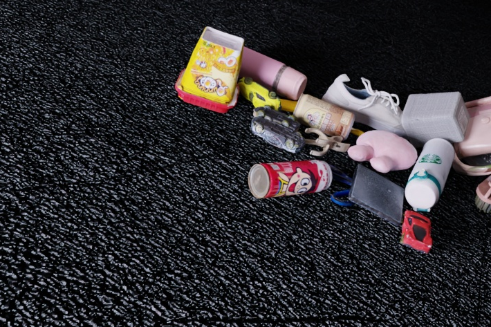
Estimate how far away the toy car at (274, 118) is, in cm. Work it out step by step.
Edges: (253, 109), (300, 126)
Real span across the view ≈ 9.4 cm
Span in pixels = √((300 - 253)² + (126 - 109)²) = 50 px
Focal length ≈ 630 px
Distance from the camera = focal length · real span / span in pixels = 630 · 9.4 / 50 = 118.4 cm
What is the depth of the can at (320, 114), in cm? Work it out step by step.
Edges: (295, 104), (351, 129)
Real span across the view ≈ 12.0 cm
Span in pixels = √((351 - 295)² + (129 - 104)²) = 61 px
Distance from the camera = focal length · real span / span in pixels = 630 · 12.0 / 61 = 123.9 cm
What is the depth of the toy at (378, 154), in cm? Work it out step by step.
Edges: (357, 138), (412, 165)
Real span across the view ≈ 11.9 cm
Span in pixels = √((412 - 357)² + (165 - 138)²) = 61 px
Distance from the camera = focal length · real span / span in pixels = 630 · 11.9 / 61 = 122.9 cm
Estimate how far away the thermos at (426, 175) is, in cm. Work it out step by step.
Edges: (444, 139), (414, 210)
Real span across the view ≈ 14.5 cm
Span in pixels = √((444 - 414)² + (210 - 139)²) = 77 px
Distance from the camera = focal length · real span / span in pixels = 630 · 14.5 / 77 = 118.6 cm
